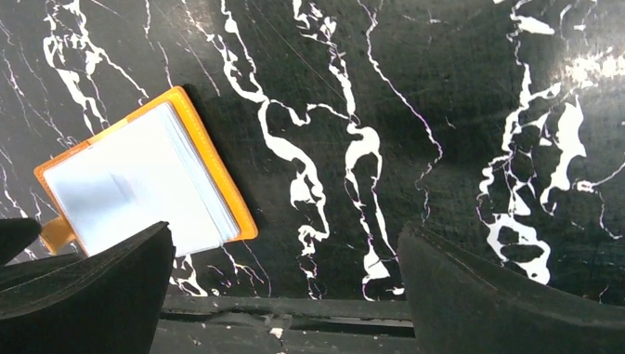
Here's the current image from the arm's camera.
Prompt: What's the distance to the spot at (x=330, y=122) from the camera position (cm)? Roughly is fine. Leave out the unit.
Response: 21

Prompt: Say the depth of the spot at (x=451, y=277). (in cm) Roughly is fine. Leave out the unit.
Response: 10

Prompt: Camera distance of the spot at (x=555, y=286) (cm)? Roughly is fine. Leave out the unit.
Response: 20

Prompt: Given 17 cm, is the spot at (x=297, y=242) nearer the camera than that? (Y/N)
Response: N

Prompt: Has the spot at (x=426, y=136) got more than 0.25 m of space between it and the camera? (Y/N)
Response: N

